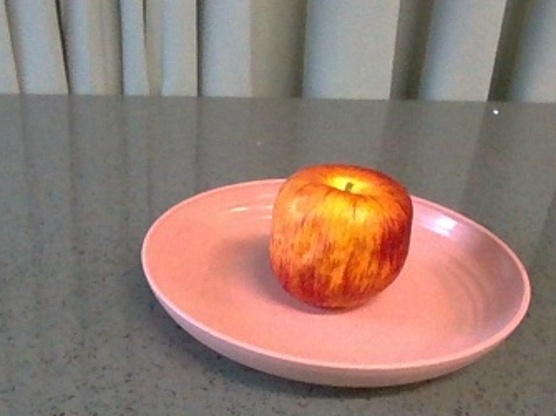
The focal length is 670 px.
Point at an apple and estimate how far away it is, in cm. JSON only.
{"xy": [341, 232], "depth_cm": 29.8}
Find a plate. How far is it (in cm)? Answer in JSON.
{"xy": [458, 299], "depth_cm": 34.2}
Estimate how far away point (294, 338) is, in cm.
31.5
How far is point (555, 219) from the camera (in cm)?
45.7
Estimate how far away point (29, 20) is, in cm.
67.3
